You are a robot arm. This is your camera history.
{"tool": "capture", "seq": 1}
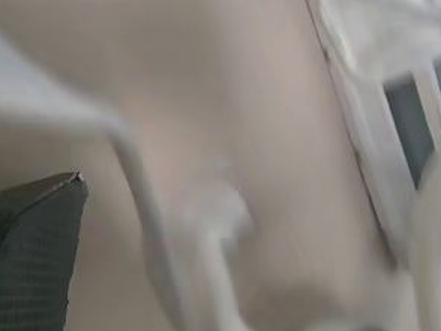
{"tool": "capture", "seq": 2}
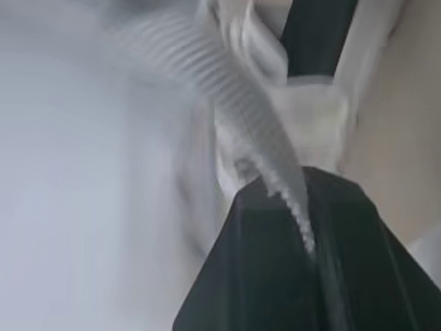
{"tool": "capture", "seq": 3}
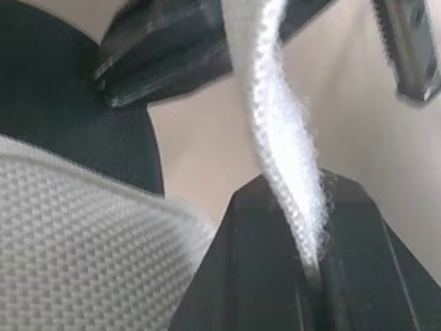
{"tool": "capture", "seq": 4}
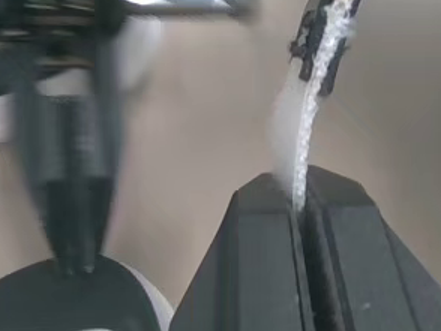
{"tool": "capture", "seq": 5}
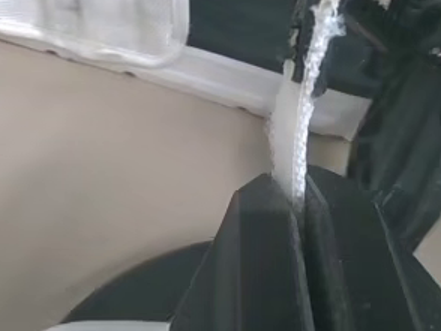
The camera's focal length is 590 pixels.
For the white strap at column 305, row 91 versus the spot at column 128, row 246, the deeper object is the spot at column 128, row 246.
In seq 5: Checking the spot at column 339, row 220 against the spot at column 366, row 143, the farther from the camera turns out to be the spot at column 366, row 143.
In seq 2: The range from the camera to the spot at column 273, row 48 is 12 inches.
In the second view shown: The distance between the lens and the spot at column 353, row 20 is 10 inches.
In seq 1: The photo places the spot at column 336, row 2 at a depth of 11 inches.
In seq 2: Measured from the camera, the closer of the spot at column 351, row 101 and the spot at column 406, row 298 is the spot at column 406, row 298.
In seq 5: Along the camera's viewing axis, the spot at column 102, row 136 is 9 inches out.
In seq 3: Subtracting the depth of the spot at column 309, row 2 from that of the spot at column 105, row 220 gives -2 inches.
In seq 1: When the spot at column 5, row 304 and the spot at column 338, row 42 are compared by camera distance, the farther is the spot at column 338, row 42.
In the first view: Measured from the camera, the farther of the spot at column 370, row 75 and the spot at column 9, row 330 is the spot at column 370, row 75.
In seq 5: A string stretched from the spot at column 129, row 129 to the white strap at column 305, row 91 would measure 6 inches.
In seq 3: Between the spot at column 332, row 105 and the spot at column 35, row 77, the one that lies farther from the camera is the spot at column 332, row 105.
